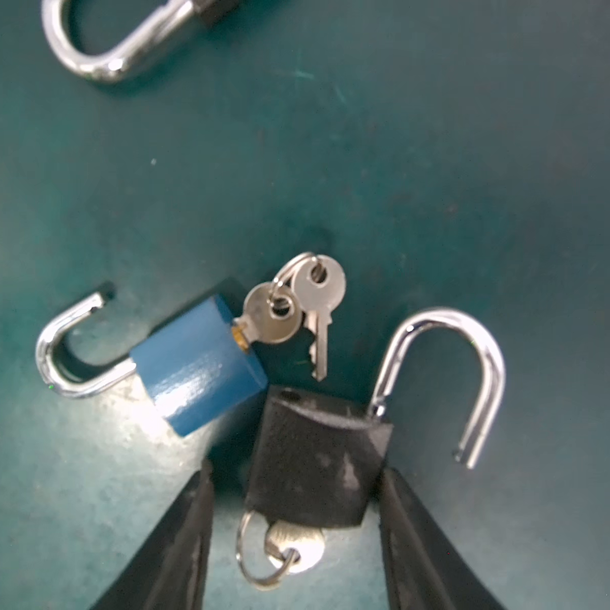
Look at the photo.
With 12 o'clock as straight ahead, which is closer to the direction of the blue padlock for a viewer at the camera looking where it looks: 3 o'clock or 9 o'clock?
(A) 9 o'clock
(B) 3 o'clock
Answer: A
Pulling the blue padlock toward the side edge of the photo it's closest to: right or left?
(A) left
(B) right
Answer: A
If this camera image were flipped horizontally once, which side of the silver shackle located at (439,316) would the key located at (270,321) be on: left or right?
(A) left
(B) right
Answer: B
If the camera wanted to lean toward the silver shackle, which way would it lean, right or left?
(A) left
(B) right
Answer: B
